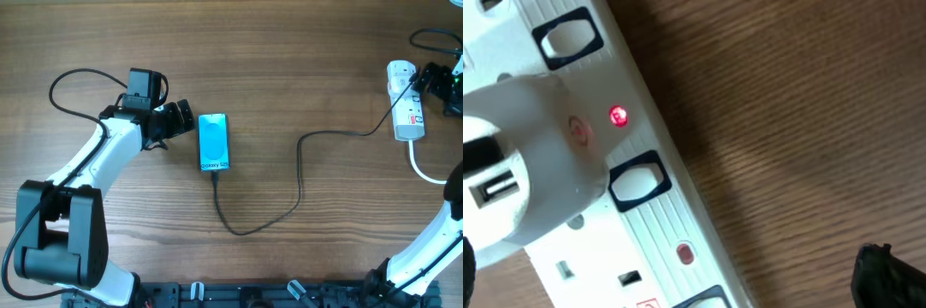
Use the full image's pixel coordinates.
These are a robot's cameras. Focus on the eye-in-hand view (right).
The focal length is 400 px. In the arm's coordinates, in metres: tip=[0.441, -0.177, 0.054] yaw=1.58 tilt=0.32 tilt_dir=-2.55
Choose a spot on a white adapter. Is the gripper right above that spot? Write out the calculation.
White adapter: at (511, 180)
Where the gripper would land: (687, 200)
Error right in the image: about -0.042 m
Error up in the image: about 0.016 m
Image right, in the arm's axes = (cos(yaw), sin(yaw)) = (cos(1.58), sin(1.58)) = (-0.009, 1.000)
Image up, in the arm's axes = (-sin(yaw), cos(yaw)) = (-1.000, -0.009)
Move = error right * image right + error up * image up = -0.042 * (-0.009, 1.000) + 0.016 * (-1.000, -0.009) = (-0.016, -0.042) m
Target = tip + move = (0.441, -0.177) + (-0.016, -0.042) = (0.425, -0.219) m
Length of the move = sqrt((-0.016)^2 + (-0.042)^2) = 0.045 m
Lined up (within 0.02 m)? 0.045 >= 0.02, so no
